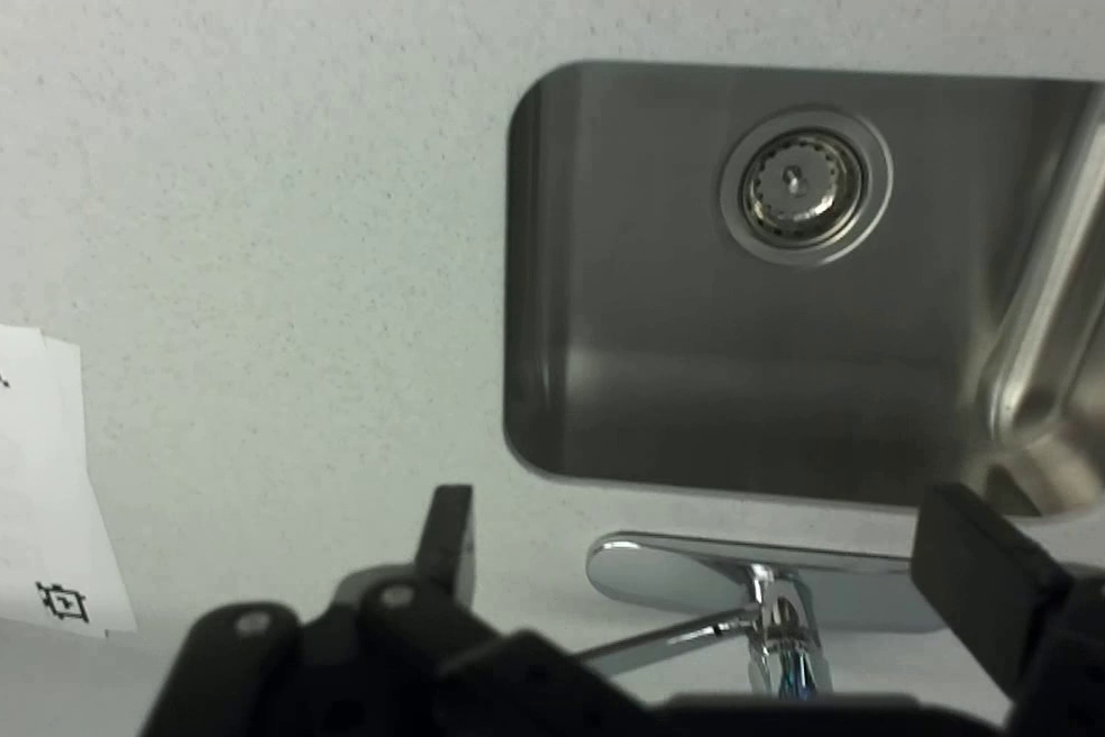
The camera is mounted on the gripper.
If the photo is trimmed a little at a time from the top, which of the round drain seen at (x=805, y=183) or the faucet seen at (x=746, y=582) gets cut off first?
the round drain

Would the faucet seen at (x=746, y=582) have to move leftward in the picture to reach its centre?
yes

